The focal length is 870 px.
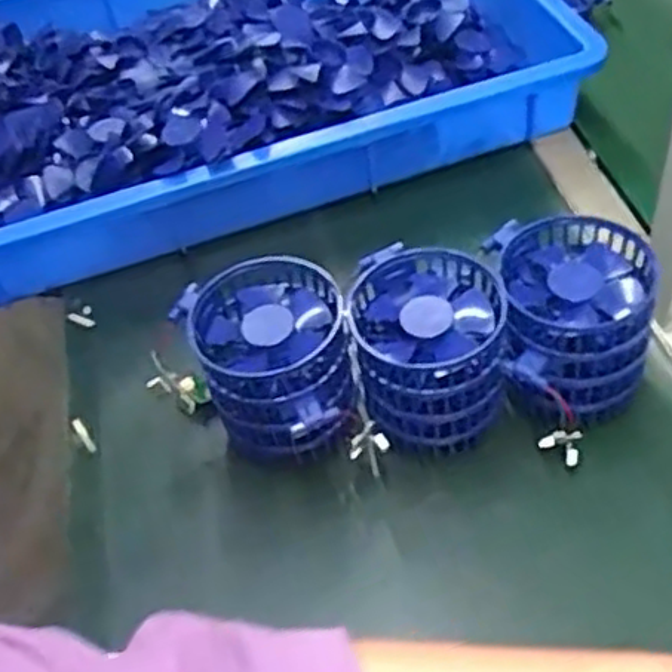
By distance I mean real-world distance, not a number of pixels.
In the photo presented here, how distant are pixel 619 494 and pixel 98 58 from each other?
58.9cm

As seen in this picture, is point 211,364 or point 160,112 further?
point 160,112

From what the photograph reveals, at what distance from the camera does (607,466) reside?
522 millimetres

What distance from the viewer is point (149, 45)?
2.756ft

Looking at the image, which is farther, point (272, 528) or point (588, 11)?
point (588, 11)

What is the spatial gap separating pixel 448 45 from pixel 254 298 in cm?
29.8

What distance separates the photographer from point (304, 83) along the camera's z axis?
64.9 cm

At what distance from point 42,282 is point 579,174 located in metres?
0.449

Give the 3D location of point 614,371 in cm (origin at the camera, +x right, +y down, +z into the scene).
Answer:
(16.0, 2.0, 50.2)

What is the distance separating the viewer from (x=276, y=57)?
651 mm

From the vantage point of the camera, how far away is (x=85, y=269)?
649mm

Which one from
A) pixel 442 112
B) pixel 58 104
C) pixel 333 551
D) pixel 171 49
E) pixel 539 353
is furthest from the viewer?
pixel 171 49

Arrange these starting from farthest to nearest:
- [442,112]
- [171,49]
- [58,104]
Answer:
[171,49]
[58,104]
[442,112]

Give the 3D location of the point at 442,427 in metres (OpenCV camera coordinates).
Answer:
(0.063, 0.053, 0.515)

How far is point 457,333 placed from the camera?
1.621ft

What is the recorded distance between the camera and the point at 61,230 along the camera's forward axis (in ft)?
2.004

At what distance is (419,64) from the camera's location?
685 millimetres

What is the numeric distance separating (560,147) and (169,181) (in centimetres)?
33.2

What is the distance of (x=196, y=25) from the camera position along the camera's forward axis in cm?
84.7

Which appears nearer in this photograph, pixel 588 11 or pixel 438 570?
pixel 438 570

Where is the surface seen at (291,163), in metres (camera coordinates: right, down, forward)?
(-0.032, -0.125, 0.626)

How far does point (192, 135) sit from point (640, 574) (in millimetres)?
420

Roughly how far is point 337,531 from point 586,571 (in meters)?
0.149
